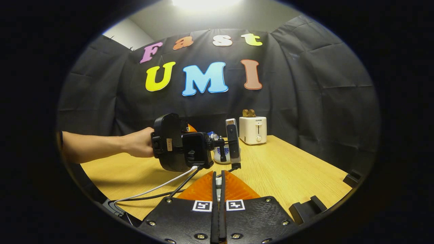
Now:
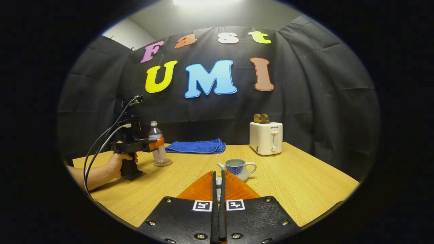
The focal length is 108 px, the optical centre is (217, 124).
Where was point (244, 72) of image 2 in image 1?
[236, 73]
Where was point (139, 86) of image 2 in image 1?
[139, 85]
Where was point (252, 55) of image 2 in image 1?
[243, 56]
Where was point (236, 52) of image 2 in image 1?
[229, 54]
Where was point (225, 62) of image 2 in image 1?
[219, 63]
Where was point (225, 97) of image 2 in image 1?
[218, 95]
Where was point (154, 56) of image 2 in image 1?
[153, 57]
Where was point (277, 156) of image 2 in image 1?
[262, 145]
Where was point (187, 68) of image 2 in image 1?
[184, 69]
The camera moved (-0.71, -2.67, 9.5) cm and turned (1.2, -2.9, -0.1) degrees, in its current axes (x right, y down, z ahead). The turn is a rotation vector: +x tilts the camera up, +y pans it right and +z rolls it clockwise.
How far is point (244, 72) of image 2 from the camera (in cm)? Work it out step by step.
Match in image 1: (236, 73)
Lens distortion: too large to triangulate
Depth by eye ~ 65.0 cm
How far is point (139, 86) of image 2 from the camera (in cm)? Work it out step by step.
Match in image 1: (139, 85)
Lens distortion: too large to triangulate
Depth by eye ~ 71.2 cm
